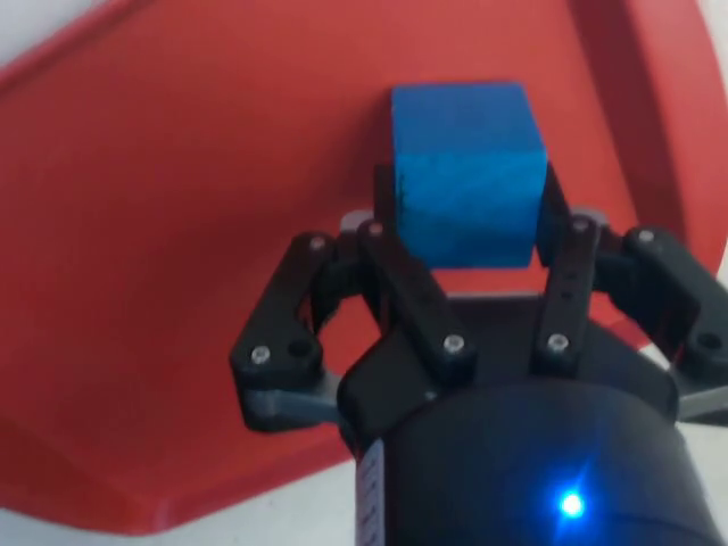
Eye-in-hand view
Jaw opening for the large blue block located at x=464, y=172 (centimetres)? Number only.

4.5

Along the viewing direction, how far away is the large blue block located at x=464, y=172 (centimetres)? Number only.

20.6

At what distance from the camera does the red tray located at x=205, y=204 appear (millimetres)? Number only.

285

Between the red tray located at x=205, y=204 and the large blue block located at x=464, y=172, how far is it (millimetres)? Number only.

124

